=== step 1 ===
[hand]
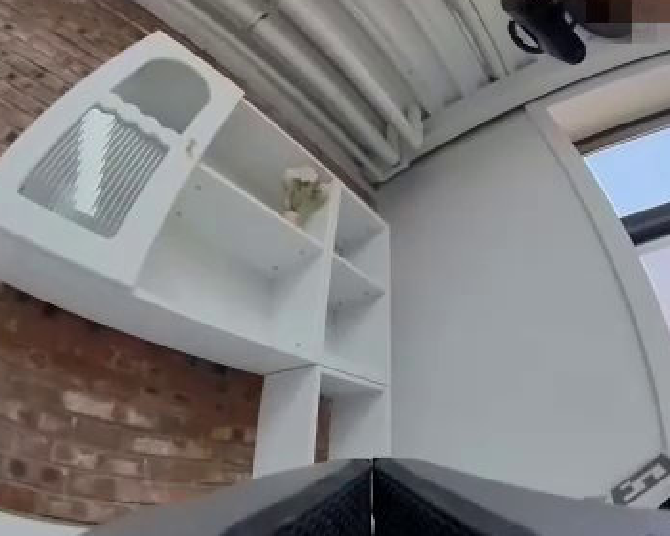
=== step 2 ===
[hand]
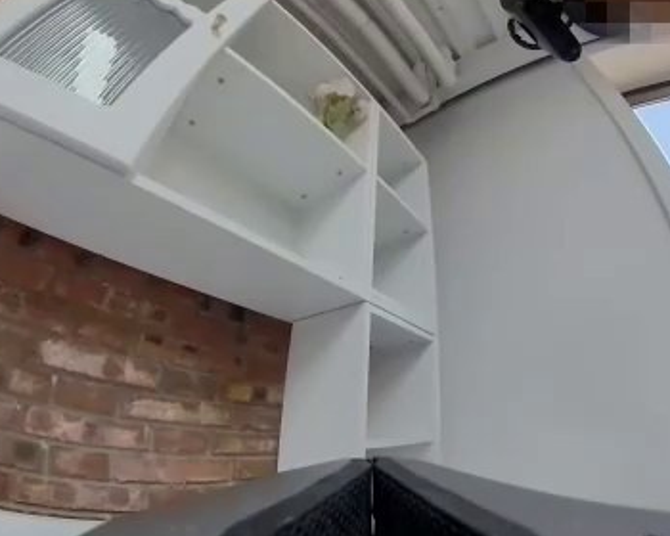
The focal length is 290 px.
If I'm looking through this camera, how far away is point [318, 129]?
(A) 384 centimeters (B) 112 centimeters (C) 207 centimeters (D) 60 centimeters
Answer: D
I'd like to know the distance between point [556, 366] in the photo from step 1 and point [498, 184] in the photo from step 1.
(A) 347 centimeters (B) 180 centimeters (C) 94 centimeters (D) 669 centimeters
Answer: C
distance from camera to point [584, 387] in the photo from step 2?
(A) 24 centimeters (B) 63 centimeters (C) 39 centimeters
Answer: B
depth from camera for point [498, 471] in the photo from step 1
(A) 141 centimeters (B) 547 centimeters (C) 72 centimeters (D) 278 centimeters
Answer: C
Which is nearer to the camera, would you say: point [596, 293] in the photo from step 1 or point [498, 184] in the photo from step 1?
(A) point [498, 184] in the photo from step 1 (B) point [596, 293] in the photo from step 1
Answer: B
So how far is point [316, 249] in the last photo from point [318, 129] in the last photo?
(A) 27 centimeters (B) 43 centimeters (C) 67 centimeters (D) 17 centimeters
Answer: A
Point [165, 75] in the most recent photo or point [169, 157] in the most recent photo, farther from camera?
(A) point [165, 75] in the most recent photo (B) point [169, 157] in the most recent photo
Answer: B
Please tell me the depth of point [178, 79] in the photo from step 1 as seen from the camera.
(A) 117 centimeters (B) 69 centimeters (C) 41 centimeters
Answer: B
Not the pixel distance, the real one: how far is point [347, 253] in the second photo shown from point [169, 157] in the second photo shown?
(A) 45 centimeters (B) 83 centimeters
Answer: A
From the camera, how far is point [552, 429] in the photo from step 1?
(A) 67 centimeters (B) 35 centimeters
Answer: A
